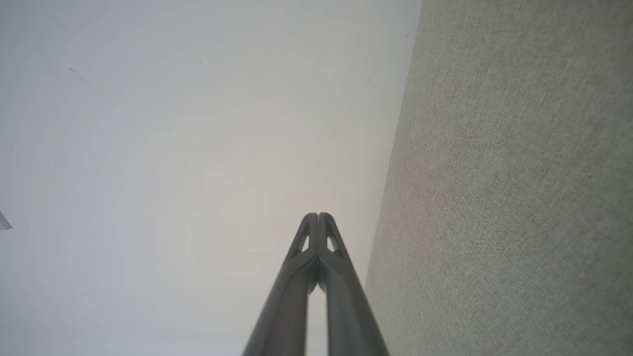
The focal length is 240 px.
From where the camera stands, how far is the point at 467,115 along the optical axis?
0.625 feet

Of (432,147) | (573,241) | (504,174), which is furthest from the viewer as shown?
(432,147)

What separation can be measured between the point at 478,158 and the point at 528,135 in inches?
1.62

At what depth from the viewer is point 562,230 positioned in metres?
0.12

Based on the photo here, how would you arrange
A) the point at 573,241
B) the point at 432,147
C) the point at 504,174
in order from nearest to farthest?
the point at 573,241, the point at 504,174, the point at 432,147

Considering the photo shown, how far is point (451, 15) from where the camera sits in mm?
218

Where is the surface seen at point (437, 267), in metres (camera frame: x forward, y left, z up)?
(0.230, -0.117, -0.086)

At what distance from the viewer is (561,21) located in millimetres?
117

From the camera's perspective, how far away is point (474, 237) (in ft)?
0.59

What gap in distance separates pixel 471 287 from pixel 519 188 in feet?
0.28

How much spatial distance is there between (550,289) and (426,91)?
20.9 centimetres

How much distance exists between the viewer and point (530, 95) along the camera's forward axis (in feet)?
0.44

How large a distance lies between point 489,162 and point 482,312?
10.8cm

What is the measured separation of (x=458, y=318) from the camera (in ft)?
0.65

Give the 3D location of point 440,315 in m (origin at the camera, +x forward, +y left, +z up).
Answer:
(0.225, -0.118, -0.129)

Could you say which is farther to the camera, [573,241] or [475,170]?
[475,170]

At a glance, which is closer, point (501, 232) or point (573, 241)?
point (573, 241)

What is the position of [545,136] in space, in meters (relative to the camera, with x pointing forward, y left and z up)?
(0.127, -0.125, 0.022)

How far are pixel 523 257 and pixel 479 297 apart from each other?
0.05 meters

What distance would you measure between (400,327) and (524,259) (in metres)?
0.23

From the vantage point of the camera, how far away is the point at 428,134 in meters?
0.26

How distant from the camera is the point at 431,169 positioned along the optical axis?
24.5 centimetres
